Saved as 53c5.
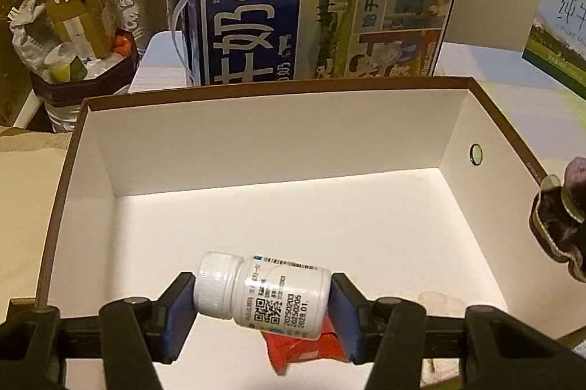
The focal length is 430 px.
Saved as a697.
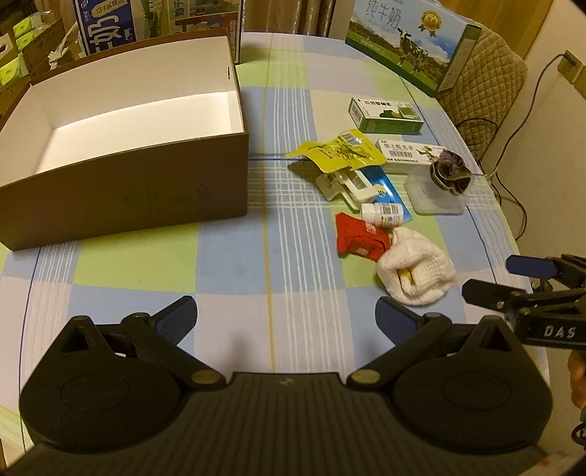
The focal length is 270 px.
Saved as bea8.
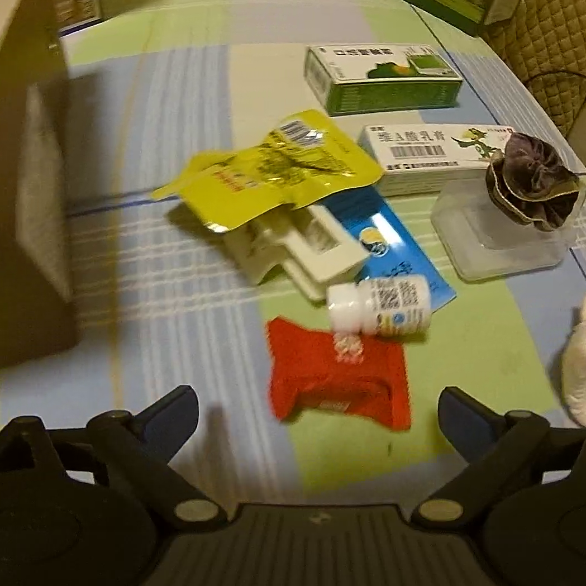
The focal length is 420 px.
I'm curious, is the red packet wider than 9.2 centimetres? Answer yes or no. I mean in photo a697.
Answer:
No.
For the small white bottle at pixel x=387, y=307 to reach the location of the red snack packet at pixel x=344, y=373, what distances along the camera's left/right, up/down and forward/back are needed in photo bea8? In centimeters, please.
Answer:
2.0 centimetres left, then 2.7 centimetres down, then 1.3 centimetres back.
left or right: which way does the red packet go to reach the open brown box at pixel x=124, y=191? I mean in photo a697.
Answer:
Left.
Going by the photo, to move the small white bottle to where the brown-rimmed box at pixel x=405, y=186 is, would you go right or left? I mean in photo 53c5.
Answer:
Right.
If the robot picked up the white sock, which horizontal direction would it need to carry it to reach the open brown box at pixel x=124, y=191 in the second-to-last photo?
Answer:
Left.
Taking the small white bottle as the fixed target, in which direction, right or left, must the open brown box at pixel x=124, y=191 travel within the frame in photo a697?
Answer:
Right.
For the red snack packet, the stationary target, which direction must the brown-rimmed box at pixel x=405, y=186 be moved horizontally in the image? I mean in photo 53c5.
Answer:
Left.
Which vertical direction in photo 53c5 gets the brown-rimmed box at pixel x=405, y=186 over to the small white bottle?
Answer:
Down.
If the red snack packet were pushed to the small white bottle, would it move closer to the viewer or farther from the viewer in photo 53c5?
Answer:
Closer.
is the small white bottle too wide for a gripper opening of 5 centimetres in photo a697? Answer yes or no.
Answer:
No.
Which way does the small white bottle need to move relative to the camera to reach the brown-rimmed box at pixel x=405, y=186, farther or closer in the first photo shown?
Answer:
Farther.
